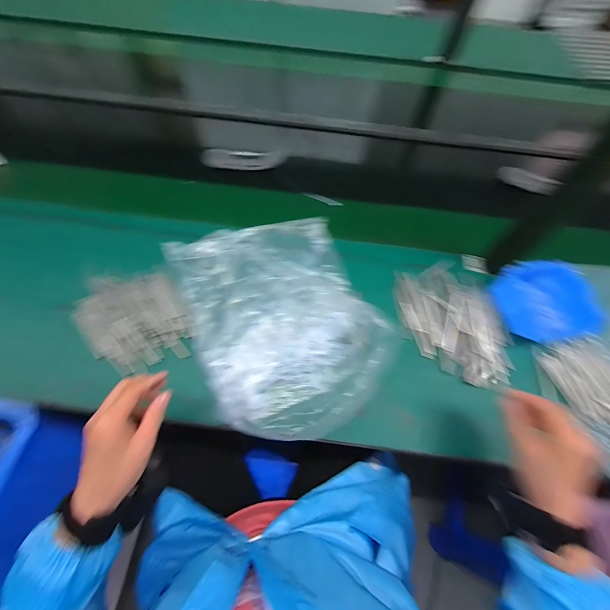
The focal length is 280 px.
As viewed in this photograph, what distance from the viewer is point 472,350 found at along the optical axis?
0.484 meters

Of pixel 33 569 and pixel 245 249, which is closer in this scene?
pixel 33 569

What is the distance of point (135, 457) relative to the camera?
0.974 feet

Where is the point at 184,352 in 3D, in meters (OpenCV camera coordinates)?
(-0.203, 0.080, 0.467)

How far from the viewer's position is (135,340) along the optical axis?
1.527 ft

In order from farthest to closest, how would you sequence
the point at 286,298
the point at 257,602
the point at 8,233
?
the point at 8,233, the point at 286,298, the point at 257,602

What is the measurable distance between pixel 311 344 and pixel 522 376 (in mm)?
363

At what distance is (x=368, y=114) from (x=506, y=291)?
1.520 m

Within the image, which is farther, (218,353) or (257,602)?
(218,353)

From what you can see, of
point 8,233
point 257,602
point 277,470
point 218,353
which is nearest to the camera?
point 257,602

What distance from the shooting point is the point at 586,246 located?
0.769 m

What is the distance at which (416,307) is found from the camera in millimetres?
518

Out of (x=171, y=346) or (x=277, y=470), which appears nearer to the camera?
(x=171, y=346)

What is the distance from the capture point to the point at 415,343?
496 millimetres

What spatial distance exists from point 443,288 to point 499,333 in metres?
0.122

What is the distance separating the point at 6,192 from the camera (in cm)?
65.1

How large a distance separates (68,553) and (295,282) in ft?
1.413

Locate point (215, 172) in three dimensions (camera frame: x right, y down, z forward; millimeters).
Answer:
(-423, -630, 1320)

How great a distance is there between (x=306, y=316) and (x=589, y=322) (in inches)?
19.70

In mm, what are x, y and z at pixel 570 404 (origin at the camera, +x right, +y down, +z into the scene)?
(435, 164, 457)

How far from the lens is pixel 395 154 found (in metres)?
1.297

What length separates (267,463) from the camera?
24.65 inches

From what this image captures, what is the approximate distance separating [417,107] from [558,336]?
1.141 meters
